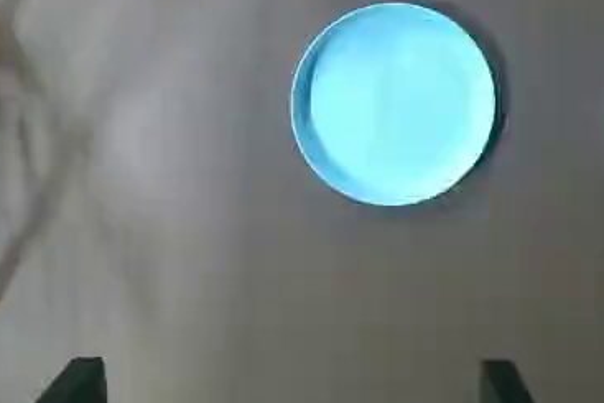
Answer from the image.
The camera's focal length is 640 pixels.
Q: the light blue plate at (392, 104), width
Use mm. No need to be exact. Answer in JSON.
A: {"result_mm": 185}
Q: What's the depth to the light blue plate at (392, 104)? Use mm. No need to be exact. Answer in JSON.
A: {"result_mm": 593}
